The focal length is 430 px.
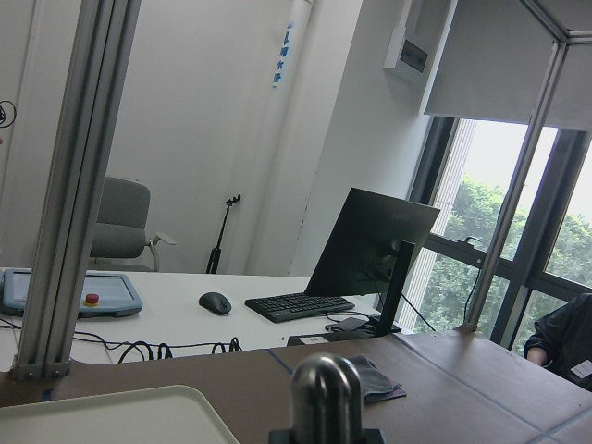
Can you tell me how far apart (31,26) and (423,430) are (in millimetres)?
2490

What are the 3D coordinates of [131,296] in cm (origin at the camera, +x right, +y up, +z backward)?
(-43.2, -18.9, -112.9)

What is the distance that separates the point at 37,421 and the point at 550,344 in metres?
1.863

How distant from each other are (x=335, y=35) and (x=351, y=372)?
105.85 inches

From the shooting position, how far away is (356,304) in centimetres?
166.4

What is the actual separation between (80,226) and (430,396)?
70.4 cm

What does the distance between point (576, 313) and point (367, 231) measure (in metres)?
1.170

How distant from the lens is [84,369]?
0.633m

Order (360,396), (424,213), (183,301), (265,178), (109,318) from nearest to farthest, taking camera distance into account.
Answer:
(360,396)
(109,318)
(183,301)
(424,213)
(265,178)

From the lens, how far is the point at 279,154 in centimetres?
279.9

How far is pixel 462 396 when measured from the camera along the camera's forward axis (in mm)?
887

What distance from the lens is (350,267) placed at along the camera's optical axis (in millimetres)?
1220

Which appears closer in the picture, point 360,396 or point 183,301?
point 360,396

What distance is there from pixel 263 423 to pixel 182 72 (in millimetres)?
2458

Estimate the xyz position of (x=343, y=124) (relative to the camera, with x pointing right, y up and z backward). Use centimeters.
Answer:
(28.3, 60.2, -259.1)

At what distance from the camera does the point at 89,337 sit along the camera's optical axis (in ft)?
3.022

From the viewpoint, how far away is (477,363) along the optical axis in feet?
3.598

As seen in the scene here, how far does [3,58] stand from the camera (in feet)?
6.938

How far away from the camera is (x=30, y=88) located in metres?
2.204

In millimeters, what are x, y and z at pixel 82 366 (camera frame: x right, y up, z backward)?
(-317, -212, -638)

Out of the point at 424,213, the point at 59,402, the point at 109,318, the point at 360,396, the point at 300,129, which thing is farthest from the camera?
the point at 300,129

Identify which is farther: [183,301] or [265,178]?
[265,178]
